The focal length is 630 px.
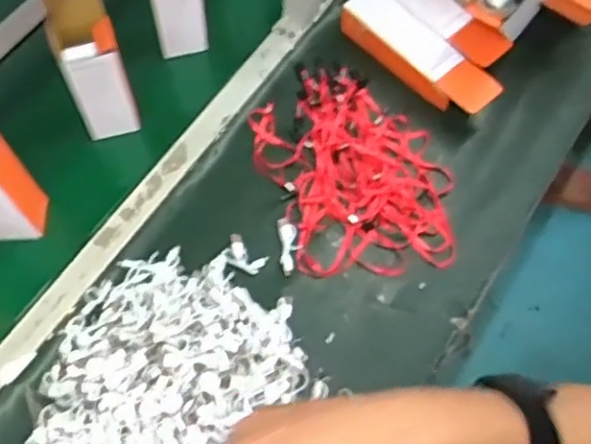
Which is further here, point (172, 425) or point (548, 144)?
point (548, 144)

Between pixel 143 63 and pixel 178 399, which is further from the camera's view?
pixel 143 63

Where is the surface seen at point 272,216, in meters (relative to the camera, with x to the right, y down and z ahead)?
(-0.033, -0.008, 0.858)

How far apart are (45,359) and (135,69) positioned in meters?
0.460

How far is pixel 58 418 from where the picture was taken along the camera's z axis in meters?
0.716

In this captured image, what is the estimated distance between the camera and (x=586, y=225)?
1686 millimetres

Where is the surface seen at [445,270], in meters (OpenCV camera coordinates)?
(0.188, 0.059, 0.817)

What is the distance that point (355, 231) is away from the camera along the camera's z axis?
0.818 m

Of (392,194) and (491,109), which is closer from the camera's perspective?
(392,194)

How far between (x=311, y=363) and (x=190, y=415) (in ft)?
0.507

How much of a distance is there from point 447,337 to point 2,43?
70.1 cm

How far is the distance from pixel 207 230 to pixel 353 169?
0.215m

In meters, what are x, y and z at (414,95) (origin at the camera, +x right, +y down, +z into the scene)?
(0.172, -0.187, 0.933)

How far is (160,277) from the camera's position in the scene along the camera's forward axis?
30.94 inches

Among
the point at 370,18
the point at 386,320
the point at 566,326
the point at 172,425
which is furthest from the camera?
the point at 566,326

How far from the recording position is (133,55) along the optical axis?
960 mm

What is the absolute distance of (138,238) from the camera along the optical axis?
81.8cm

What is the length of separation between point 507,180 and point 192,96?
1.651 feet

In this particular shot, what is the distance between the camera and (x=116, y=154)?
100.1 cm

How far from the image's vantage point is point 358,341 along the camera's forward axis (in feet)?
2.561

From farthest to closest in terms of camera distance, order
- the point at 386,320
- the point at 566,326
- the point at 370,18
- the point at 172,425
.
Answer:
the point at 566,326 → the point at 370,18 → the point at 386,320 → the point at 172,425

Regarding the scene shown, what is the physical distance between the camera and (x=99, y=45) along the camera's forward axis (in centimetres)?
73.3

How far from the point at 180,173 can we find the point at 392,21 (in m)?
0.368
